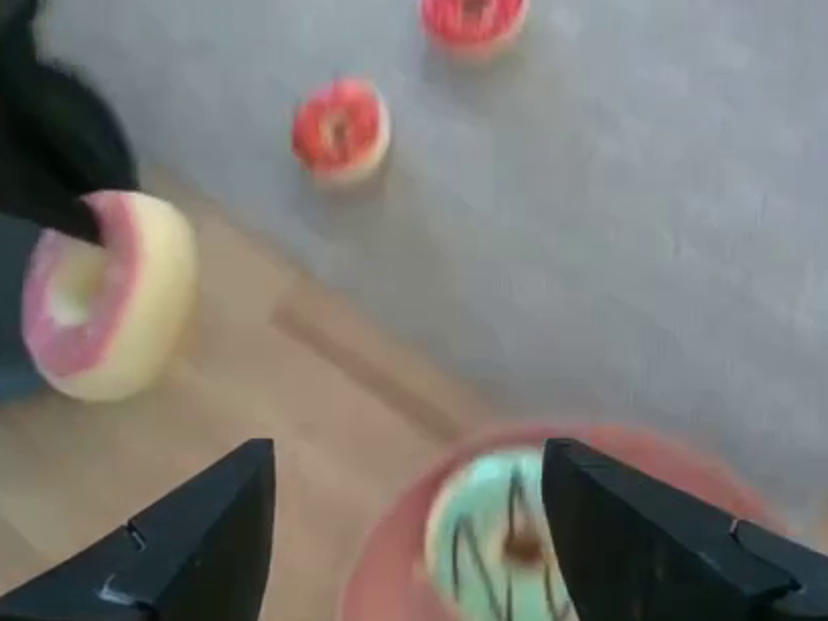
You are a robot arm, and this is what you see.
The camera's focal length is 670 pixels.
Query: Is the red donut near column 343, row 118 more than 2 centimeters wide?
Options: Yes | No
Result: Yes
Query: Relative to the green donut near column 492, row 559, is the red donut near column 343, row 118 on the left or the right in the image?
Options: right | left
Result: left
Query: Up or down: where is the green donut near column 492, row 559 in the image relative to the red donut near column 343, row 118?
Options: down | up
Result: down
